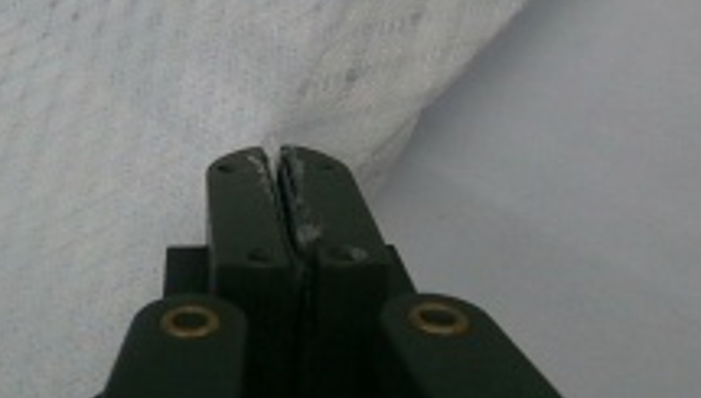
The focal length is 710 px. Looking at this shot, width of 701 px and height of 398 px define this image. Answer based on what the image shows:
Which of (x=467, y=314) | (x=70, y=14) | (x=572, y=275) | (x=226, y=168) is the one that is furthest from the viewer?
(x=70, y=14)

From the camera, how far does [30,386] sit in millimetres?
111

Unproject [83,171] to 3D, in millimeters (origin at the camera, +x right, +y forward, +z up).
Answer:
(-50, 128, 5)

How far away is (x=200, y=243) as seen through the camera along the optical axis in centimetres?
12.0

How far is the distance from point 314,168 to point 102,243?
48 mm

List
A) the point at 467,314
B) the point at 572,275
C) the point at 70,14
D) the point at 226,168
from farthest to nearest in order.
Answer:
the point at 70,14
the point at 572,275
the point at 226,168
the point at 467,314

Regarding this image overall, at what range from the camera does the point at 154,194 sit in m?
0.126

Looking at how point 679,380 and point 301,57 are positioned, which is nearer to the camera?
point 679,380

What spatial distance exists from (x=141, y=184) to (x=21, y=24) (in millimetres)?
50

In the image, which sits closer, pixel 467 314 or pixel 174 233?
pixel 467 314

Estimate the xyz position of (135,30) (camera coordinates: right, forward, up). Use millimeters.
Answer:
(-45, 141, 35)

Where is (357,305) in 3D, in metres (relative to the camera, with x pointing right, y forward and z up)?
(0.000, 0.078, -0.011)

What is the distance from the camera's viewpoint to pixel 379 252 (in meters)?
0.079

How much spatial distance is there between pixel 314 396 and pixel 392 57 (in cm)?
5.9

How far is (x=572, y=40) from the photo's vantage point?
14.0 centimetres

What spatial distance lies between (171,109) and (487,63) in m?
0.058

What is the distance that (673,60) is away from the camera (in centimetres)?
13.8

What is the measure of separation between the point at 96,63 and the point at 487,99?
76 mm

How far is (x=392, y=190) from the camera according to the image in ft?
0.388

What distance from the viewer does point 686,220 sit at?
0.125 m

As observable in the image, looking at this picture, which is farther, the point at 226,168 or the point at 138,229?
the point at 138,229

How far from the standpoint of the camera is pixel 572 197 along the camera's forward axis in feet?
0.415

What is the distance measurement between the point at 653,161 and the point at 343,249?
0.239ft
